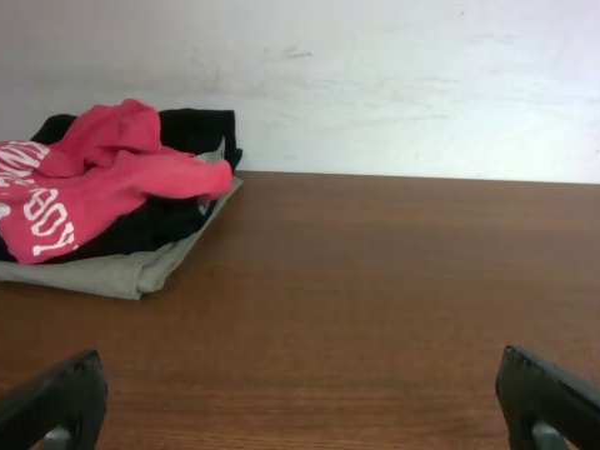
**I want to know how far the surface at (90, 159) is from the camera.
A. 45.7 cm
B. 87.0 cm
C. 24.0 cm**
A. 45.7 cm

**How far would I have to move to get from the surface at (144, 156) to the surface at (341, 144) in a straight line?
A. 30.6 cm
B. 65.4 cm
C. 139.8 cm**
A. 30.6 cm

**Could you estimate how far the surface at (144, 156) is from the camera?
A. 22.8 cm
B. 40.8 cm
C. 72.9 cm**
B. 40.8 cm

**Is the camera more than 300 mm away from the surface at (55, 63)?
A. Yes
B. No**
A. Yes

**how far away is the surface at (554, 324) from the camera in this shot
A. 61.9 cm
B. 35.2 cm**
B. 35.2 cm

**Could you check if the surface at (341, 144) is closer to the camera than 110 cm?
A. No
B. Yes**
B. Yes

